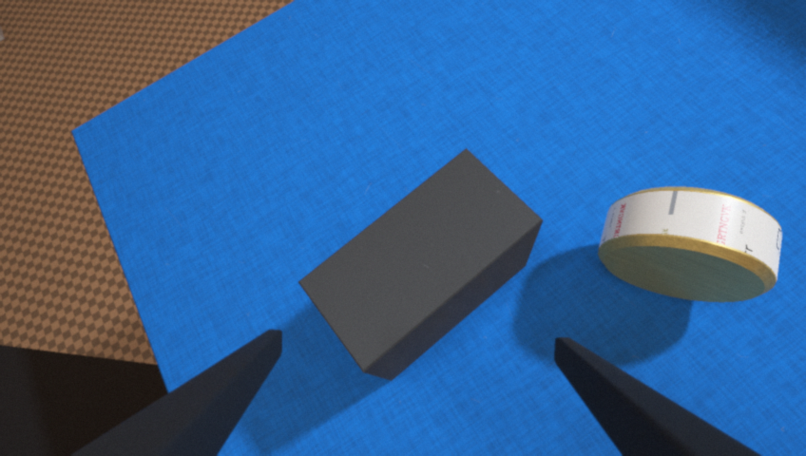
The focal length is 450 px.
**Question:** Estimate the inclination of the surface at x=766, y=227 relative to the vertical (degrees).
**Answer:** 57

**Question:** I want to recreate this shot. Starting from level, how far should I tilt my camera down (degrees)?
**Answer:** 67

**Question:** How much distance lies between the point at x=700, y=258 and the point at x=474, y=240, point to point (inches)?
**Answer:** 4.4

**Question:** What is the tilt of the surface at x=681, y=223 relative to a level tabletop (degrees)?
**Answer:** 22

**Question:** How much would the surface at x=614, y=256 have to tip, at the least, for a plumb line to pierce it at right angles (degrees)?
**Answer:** 90

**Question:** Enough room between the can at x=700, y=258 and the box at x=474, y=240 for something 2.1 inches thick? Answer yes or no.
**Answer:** No

